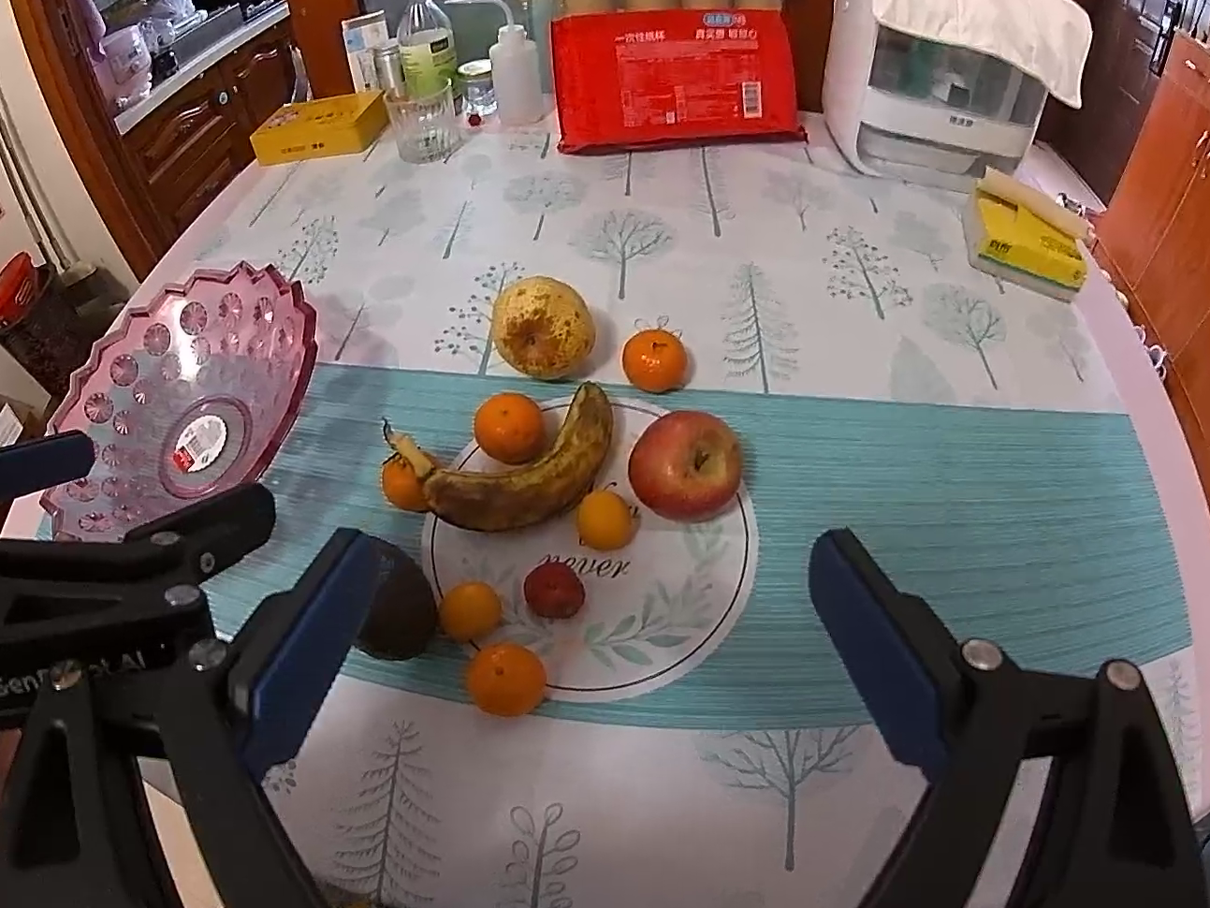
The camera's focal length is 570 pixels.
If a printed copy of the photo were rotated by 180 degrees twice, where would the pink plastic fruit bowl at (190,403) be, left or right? Left.
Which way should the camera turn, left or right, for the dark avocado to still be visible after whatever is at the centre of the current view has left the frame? Left.
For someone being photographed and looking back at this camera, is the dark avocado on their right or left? Right.
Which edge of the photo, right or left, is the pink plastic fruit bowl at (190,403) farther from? Right.
